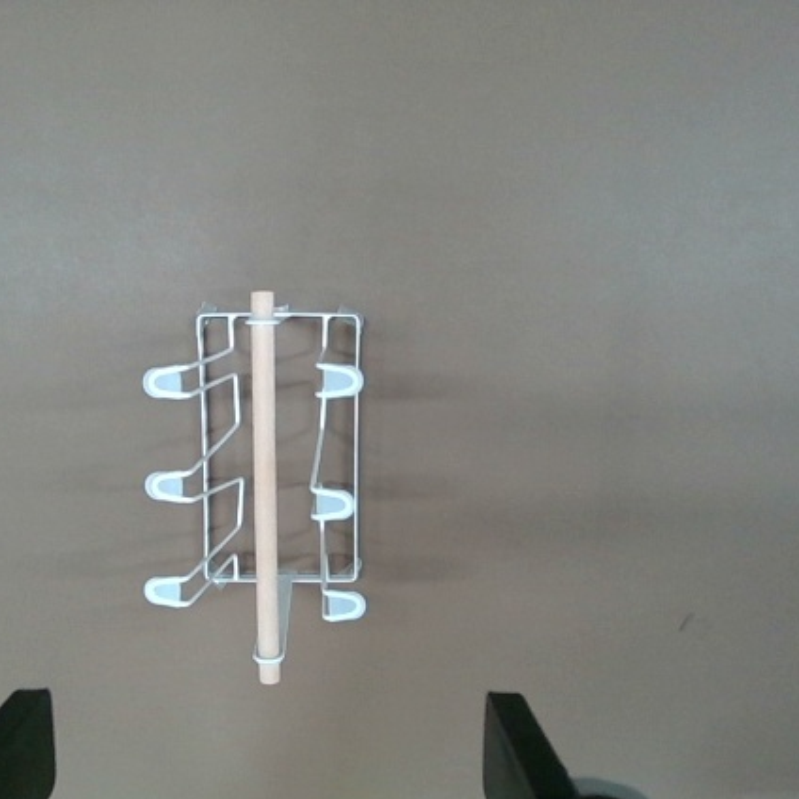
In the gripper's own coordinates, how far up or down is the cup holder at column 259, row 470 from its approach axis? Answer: up 31 mm
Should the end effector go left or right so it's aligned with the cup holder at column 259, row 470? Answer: left
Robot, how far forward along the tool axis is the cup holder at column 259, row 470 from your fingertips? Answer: ~286 mm
